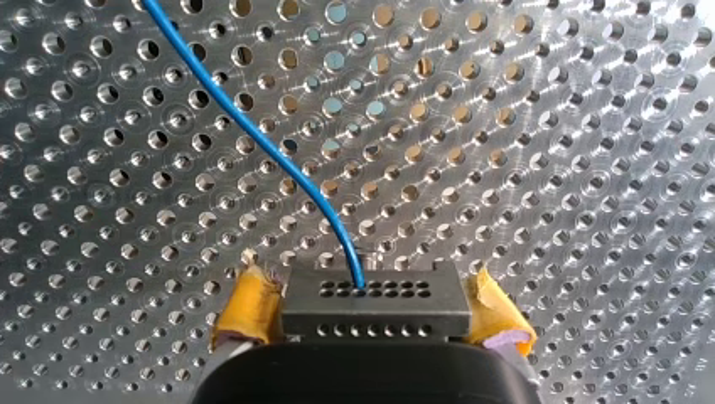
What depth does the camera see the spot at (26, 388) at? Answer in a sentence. The scene depth at the spot at (26, 388) is 0.297 metres.
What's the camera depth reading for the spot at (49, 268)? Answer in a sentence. Seen from the camera, the spot at (49, 268) lies at a depth of 0.264 metres.
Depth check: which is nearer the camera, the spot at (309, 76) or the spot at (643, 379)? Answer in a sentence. Looking at the spot at (309, 76) and the spot at (643, 379), the camera sits closer to the spot at (309, 76).
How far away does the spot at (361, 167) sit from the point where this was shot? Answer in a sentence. Relative to the camera, the spot at (361, 167) sits at a depth of 0.246 metres.
